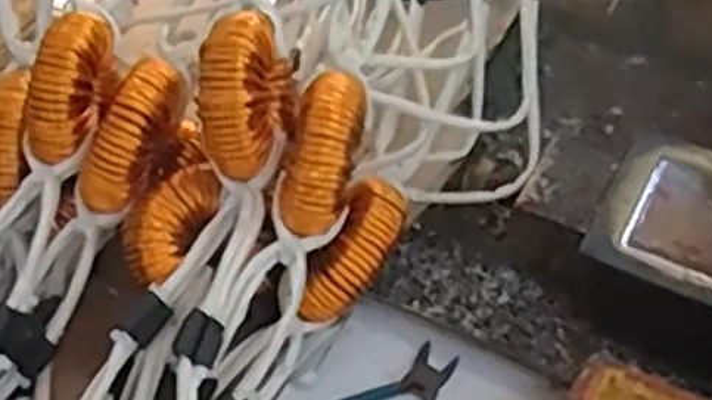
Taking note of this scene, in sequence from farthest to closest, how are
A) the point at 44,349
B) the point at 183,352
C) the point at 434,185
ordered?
the point at 434,185 → the point at 44,349 → the point at 183,352

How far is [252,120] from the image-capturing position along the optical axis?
25.78 inches

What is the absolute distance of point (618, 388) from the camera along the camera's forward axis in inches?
26.00

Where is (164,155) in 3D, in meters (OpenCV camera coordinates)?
(-0.147, -0.034, 0.777)

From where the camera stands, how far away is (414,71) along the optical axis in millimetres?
758

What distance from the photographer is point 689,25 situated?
1.013 meters

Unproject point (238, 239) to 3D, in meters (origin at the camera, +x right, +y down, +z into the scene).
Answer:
(-0.078, 0.026, 0.678)

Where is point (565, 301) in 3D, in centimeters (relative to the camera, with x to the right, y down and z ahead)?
(15.2, 7.4, 76.1)

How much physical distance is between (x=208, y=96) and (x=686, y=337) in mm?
362

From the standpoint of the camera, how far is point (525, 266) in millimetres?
791

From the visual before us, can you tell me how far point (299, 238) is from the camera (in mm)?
667

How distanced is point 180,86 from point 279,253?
5.86 inches

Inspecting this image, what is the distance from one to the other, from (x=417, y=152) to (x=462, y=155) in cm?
5.8

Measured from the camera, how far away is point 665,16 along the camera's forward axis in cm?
102.0

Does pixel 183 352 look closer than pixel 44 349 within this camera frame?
Yes

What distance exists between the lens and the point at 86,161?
0.709 m

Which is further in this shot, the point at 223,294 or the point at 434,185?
the point at 434,185

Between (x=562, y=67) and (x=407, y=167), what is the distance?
0.886ft

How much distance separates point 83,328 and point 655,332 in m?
0.418

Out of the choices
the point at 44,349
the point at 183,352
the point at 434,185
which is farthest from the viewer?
the point at 434,185

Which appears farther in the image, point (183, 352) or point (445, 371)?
point (445, 371)

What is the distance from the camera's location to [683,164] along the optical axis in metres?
0.761

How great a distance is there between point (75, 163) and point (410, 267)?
26.3 centimetres
